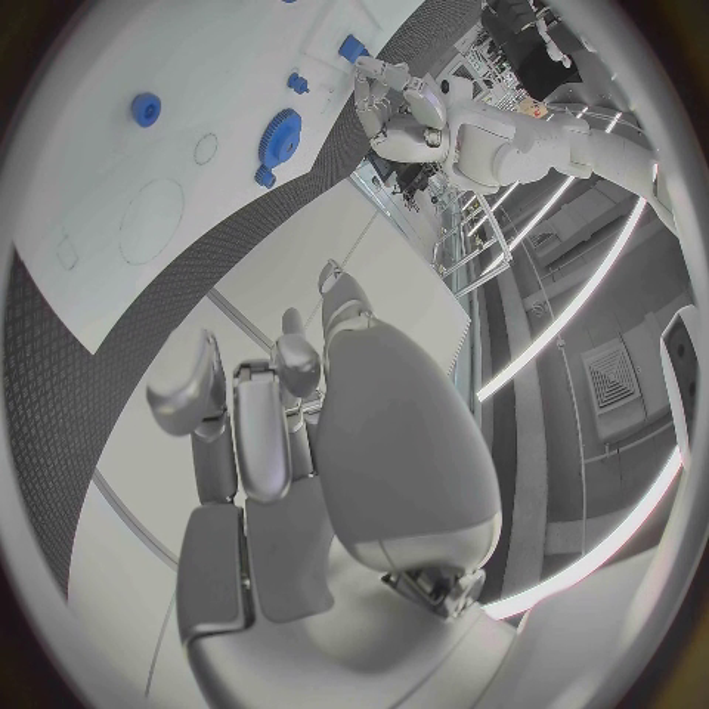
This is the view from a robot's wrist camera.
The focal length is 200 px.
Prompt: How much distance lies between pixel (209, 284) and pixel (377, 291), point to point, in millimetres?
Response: 1012 mm.

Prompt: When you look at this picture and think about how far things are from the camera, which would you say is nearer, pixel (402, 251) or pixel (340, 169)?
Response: Pixel (340, 169).

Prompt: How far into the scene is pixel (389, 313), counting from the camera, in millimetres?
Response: 1206 mm.

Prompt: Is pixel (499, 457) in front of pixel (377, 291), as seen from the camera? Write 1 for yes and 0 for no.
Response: 0

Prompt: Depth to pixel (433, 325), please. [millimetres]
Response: 1311 mm.

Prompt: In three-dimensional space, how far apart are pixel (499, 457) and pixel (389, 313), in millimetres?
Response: 1891 mm.

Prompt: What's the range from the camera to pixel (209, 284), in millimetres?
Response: 262 mm.

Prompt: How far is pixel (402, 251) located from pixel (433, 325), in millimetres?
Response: 458 mm.

